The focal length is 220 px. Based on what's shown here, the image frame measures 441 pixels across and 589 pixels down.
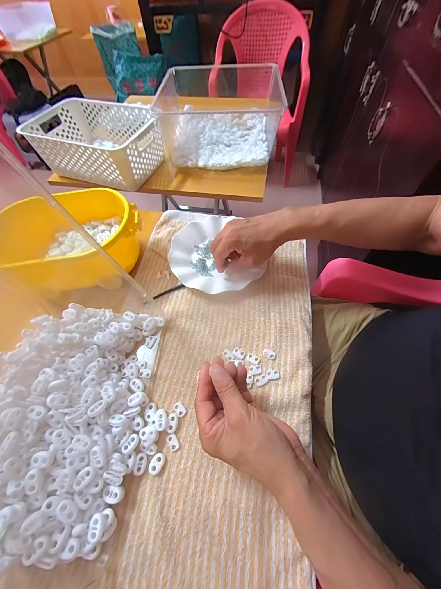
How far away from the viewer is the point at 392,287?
1.349 feet

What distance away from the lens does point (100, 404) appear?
283mm

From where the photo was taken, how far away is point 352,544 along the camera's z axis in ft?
0.62

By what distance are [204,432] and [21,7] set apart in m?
2.68

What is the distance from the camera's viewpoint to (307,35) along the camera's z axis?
1.06 m

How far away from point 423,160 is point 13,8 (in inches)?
101.58

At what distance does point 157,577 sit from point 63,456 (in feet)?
0.52

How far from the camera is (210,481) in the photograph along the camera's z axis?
268mm

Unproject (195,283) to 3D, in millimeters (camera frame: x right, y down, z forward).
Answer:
(-45, -19, 397)

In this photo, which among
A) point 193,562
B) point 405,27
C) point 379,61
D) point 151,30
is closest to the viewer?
point 193,562

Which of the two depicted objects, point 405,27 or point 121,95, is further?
point 121,95

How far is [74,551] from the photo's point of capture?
0.23 metres

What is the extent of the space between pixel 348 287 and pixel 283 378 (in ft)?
0.75

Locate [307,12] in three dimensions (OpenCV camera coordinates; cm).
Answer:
(42.1, -135.7, 107.5)

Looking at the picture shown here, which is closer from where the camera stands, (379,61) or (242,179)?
(242,179)

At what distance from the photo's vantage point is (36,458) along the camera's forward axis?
0.796 ft

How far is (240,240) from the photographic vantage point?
33.1 centimetres

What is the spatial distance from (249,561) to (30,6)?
2838 millimetres

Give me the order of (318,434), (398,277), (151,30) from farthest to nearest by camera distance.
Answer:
(151,30), (398,277), (318,434)

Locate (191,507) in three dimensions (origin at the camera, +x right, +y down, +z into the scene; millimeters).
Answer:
(-34, 244, 256)

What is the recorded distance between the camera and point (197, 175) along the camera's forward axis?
1.990 feet

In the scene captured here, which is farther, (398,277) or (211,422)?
(398,277)

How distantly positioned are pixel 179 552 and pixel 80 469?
0.14m
